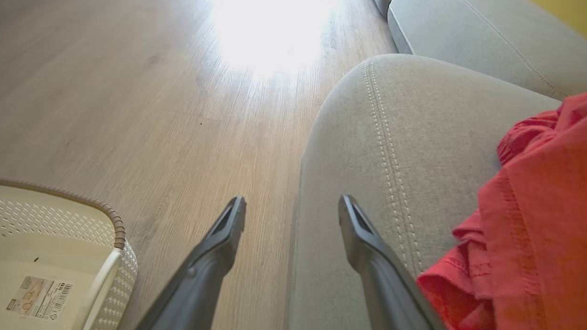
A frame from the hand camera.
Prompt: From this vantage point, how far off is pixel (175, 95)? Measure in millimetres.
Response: About 703 mm.

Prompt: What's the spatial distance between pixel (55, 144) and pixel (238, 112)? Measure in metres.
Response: About 0.451 m.

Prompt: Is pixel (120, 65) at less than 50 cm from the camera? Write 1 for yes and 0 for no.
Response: 0

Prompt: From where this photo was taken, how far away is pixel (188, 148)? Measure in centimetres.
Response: About 59.2 cm.

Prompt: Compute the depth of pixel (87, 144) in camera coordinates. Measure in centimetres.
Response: About 53.8 cm.

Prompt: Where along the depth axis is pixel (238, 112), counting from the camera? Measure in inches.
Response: About 28.1 in.

